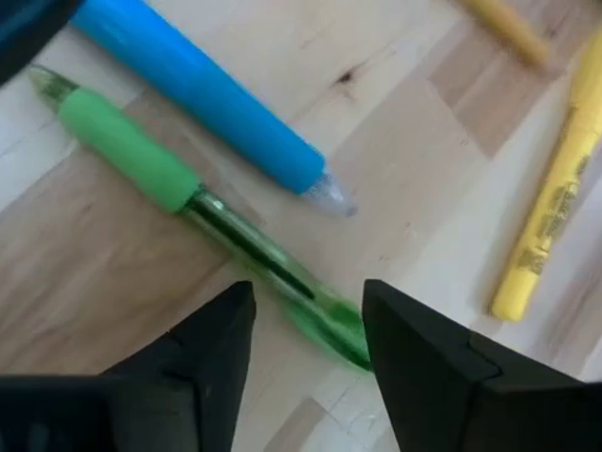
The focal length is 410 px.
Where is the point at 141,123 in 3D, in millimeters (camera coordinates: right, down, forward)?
(-36, -23, 88)

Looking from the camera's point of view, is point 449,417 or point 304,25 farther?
point 304,25

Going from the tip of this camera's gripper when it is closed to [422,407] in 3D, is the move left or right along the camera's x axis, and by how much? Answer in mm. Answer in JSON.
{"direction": "right", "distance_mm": 20}

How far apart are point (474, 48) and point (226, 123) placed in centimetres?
7.5

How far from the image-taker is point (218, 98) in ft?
0.29

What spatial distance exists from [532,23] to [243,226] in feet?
0.35

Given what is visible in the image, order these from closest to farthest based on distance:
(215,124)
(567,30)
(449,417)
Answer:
(449,417), (215,124), (567,30)

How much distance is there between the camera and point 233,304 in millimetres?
87

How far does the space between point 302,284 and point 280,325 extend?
0.038ft

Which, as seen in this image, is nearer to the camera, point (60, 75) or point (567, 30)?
point (60, 75)

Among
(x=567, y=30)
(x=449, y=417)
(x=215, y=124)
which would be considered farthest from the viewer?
(x=567, y=30)

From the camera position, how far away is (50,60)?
0.08 meters

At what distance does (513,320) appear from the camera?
120mm

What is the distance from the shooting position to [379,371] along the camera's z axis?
0.307ft

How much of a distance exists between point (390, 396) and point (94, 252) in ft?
0.23

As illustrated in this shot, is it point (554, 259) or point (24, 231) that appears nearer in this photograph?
point (24, 231)

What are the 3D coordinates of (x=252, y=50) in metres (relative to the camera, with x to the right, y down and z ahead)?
(-0.012, -0.041, 0.095)

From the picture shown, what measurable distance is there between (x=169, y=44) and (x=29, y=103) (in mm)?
31

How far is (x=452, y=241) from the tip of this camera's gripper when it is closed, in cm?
4.3

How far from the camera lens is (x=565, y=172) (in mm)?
126

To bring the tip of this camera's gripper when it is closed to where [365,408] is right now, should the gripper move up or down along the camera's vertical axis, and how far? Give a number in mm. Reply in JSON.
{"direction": "down", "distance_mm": 28}

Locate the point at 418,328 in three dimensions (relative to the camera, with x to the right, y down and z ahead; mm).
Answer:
(22, 19, 77)

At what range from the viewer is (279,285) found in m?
0.10

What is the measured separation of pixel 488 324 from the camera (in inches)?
4.75

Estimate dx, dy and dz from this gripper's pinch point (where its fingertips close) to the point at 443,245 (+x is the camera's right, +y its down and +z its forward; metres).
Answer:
(0.037, -0.015, 0.005)

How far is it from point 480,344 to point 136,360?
0.06 m

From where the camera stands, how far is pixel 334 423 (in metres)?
0.10
